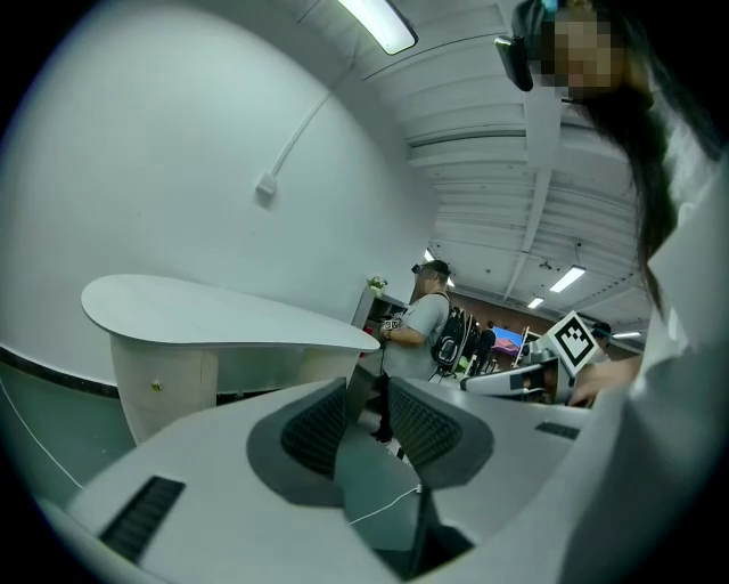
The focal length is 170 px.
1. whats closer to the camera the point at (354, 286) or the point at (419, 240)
the point at (354, 286)
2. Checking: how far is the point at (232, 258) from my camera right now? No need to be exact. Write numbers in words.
seventy-five centimetres
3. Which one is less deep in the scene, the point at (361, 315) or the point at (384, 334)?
the point at (384, 334)
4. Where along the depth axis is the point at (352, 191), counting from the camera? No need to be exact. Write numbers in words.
one hundred seventeen centimetres
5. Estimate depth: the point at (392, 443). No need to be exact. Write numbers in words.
one hundred twenty-three centimetres
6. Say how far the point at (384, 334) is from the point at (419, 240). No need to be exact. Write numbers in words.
one hundred forty-one centimetres
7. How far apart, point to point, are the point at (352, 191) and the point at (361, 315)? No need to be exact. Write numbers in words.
one hundred two centimetres
